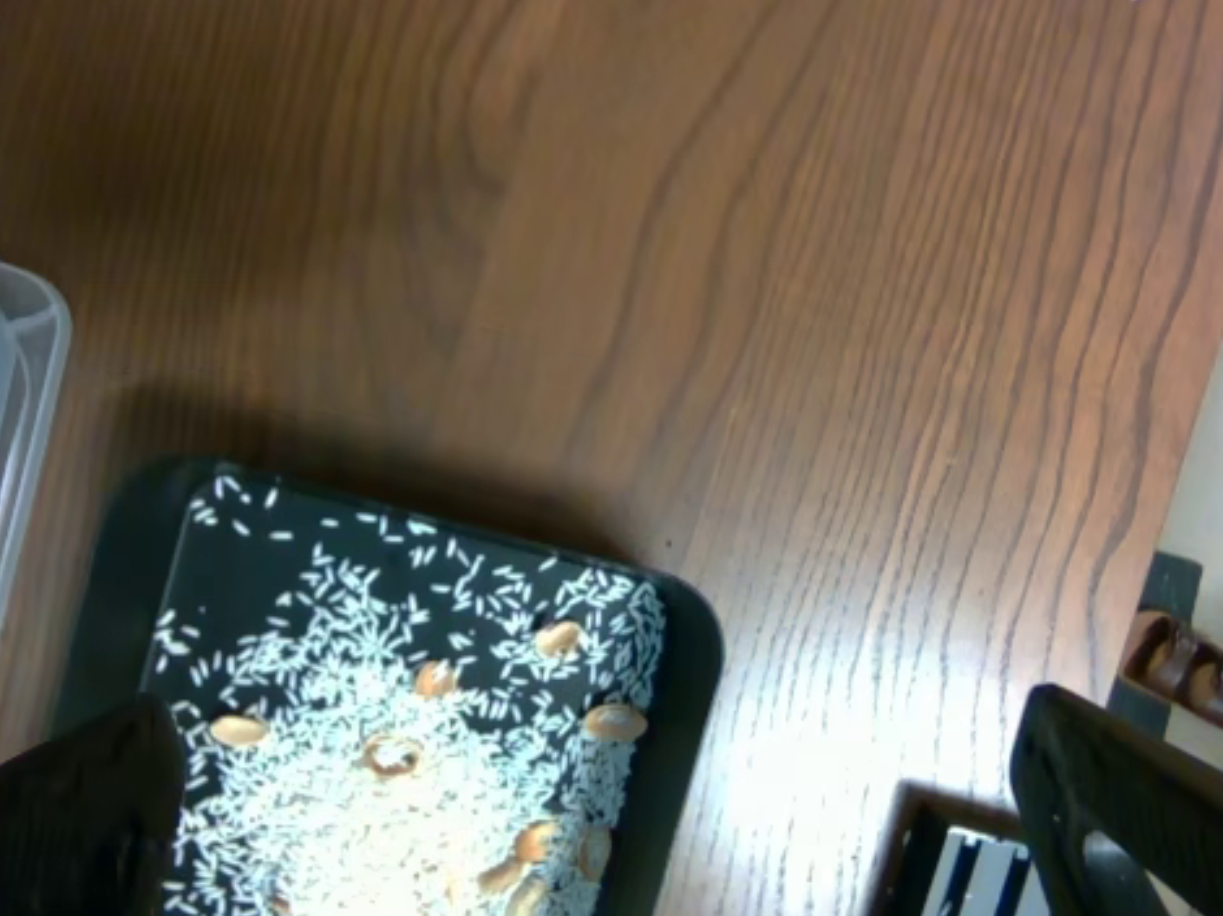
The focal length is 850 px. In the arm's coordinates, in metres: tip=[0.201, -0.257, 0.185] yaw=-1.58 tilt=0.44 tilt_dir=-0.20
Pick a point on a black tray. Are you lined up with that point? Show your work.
Black tray: pixel (110, 667)
Spot straight below the gripper: (530, 563)
Gap right in the picture ≈ -0.139 m
Gap up in the picture ≈ -0.034 m
Picture right, in the arm's axes = (cos(yaw), sin(yaw)) = (cos(-1.58), sin(-1.58)) = (-0.009, -1.000)
Picture up, in the arm's axes = (-sin(yaw), cos(yaw)) = (1.000, -0.009)
Move = gap right · picture right + gap up · picture up = -0.139 · (-0.009, -1.000) + (-0.034) · (1.000, -0.009) = (-0.033, 0.139) m
Goal = tip + move = (0.201, -0.257) + (-0.033, 0.139) = (0.168, -0.118) m
Distance to move = √((-0.033)² + 0.139²) = 0.143 m
Lined up (within 0.02 m)? 0.143 ≥ 0.02, so no
